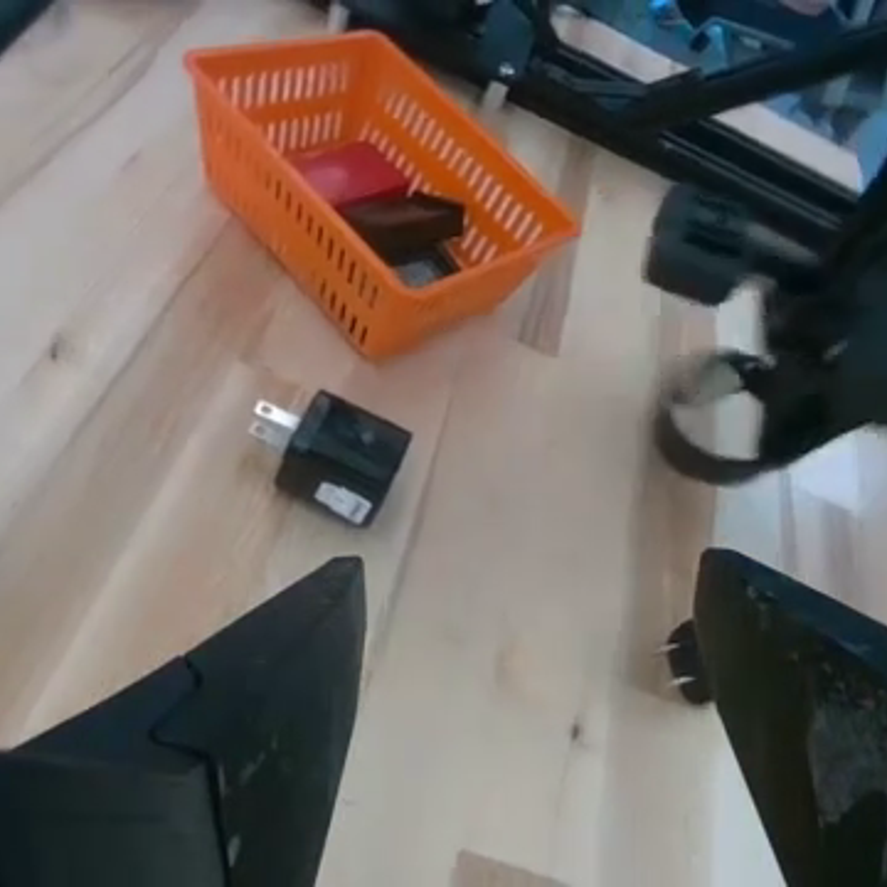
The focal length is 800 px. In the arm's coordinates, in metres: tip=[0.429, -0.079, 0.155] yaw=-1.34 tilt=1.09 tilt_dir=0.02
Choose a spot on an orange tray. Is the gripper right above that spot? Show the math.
Orange tray: pixel (296, 97)
Where the gripper would land: (298, 866)
Offset right in the picture ≈ -0.055 m
Offset up in the picture ≈ 0.321 m
Picture right, in the arm's axes = (cos(yaw), sin(yaw)) = (cos(-1.34), sin(-1.34)) = (0.229, -0.973)
Picture up, in the arm's axes = (-sin(yaw), cos(yaw)) = (0.973, 0.229)
Move = offset right × picture right + offset up × picture up = -0.055 × (0.229, -0.973) + 0.321 × (0.973, 0.229) = (0.300, 0.127) m
New position = tip + move = (0.429, -0.079) + (0.300, 0.127) = (0.729, 0.048) m
Length of the move = √(0.300² + 0.127²) = 0.326 m
Lined up (within 0.02 m)? 0.326 ≥ 0.02, so no
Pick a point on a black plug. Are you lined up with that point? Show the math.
Black plug: pixel (346, 447)
Where the gripper would land: (298, 866)
Offset right in the picture ≈ -0.008 m (measured in the arm's xy plane; from this camera angle, the point appears right of the landing spot)
Offset up in the picture ≈ 0.123 m
Picture right, in the arm's axes = (cos(yaw), sin(yaw)) = (cos(-1.34), sin(-1.34)) = (0.229, -0.973)
Picture up, in the arm's axes = (-sin(yaw), cos(yaw)) = (0.973, 0.229)
Move = offset right × picture right + offset up × picture up = -0.008 × (0.229, -0.973) + 0.123 × (0.973, 0.229) = (0.118, 0.036) m
New position = tip + move = (0.429, -0.079) + (0.118, 0.036) = (0.547, -0.043) m
Length of the move = √(0.118² + 0.036²) = 0.123 m
Lined up (within 0.02 m)? 0.123 ≥ 0.02, so no
